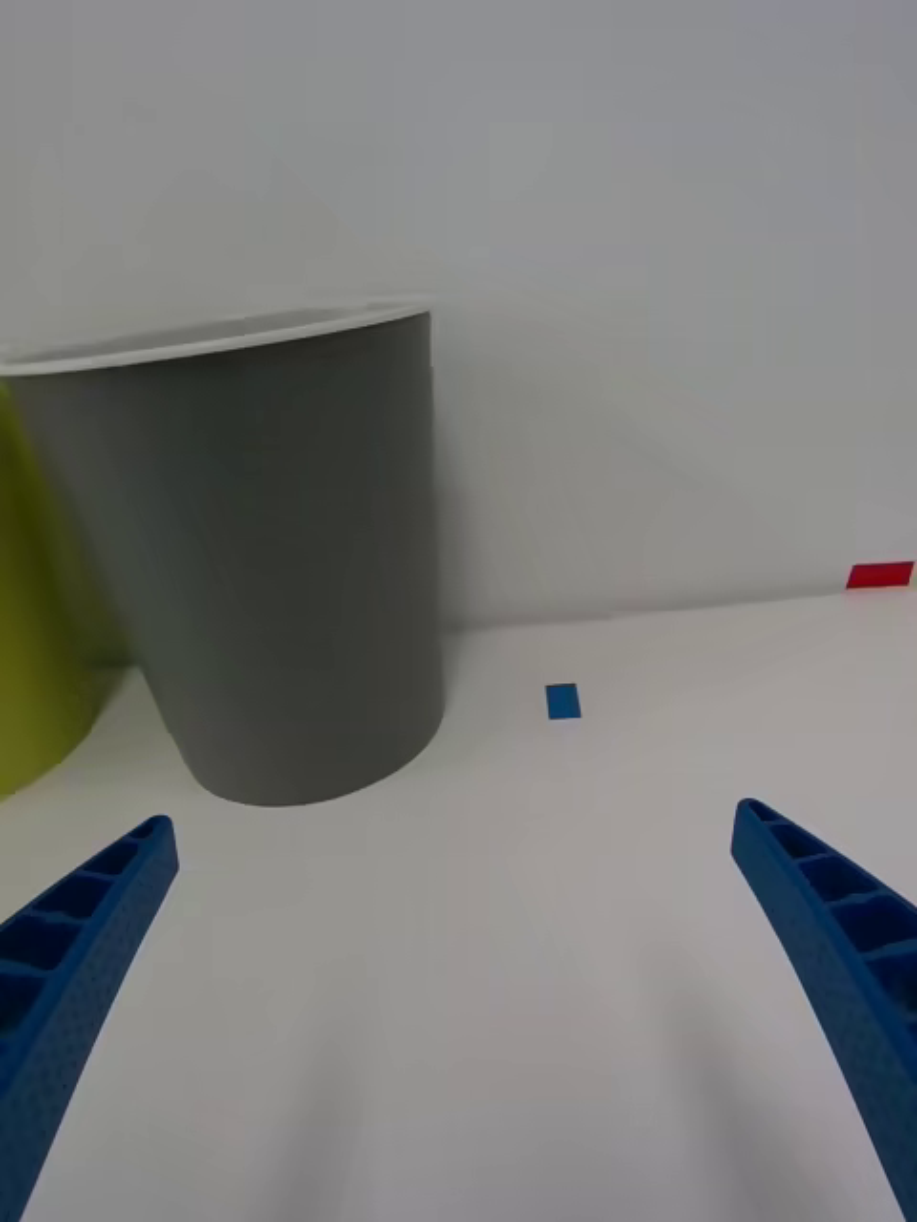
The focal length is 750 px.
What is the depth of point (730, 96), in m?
0.402
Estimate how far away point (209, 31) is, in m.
0.392
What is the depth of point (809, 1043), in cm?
24.7
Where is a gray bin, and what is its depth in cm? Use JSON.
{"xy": [268, 541], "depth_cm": 31.6}
